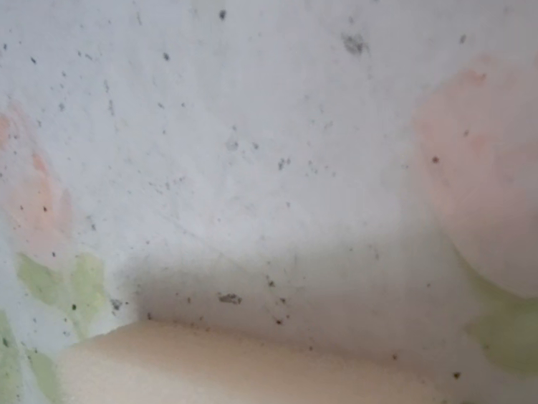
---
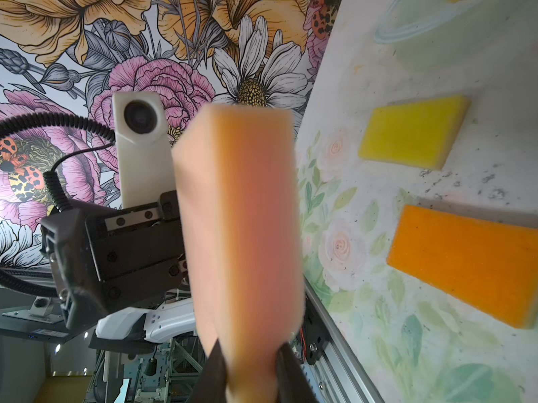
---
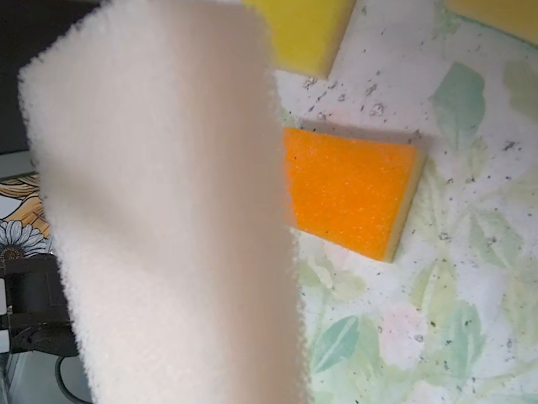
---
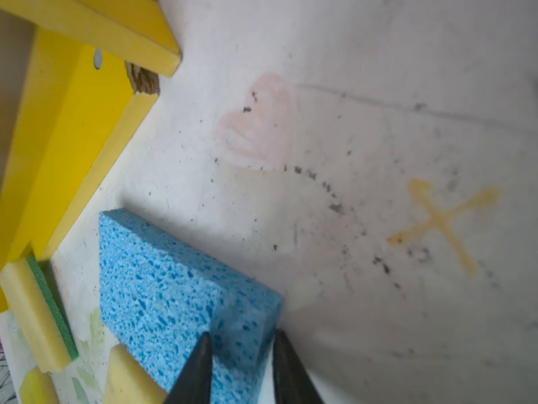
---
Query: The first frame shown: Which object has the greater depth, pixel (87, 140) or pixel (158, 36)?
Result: It would be pixel (87, 140).
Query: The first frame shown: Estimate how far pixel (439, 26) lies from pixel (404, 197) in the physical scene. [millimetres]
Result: Approximately 29 millimeters.
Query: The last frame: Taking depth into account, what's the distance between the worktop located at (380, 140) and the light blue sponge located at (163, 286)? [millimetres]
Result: ~103 millimeters
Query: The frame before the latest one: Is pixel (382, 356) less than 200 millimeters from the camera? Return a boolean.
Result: False
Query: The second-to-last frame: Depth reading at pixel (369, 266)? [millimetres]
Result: About 298 millimeters from the camera.
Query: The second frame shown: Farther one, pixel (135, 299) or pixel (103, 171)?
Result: That's pixel (103, 171).
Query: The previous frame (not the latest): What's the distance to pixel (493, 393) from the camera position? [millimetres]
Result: Pixel (493, 393) sits about 234 millimeters away.
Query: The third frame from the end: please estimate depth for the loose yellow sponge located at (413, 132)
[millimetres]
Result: Close to 285 millimeters.
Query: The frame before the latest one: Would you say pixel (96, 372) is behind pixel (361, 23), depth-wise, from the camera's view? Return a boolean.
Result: False
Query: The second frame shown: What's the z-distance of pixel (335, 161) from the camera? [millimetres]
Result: About 438 millimeters from the camera.
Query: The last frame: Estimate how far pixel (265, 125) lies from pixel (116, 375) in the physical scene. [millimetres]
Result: roughly 169 millimeters
